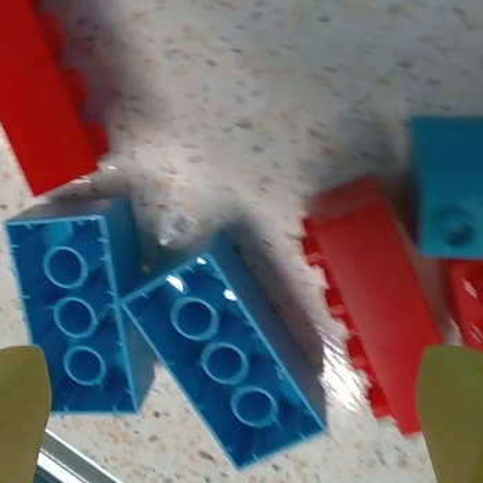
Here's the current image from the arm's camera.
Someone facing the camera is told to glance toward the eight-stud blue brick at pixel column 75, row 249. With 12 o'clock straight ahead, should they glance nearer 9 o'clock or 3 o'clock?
3 o'clock.
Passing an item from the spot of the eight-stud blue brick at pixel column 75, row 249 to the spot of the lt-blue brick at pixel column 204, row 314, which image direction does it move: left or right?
Right.
